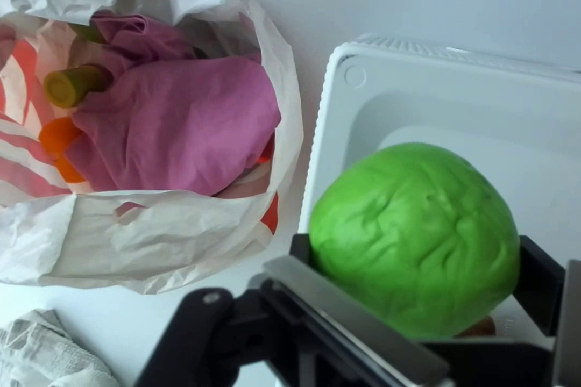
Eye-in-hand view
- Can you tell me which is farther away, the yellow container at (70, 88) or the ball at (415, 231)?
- That would be the yellow container.
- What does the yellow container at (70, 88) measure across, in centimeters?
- Somewhere near 3.7 cm.
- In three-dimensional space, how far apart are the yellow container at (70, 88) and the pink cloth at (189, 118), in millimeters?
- 133 mm
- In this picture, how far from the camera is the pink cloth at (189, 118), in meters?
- Estimated at 0.406 m.
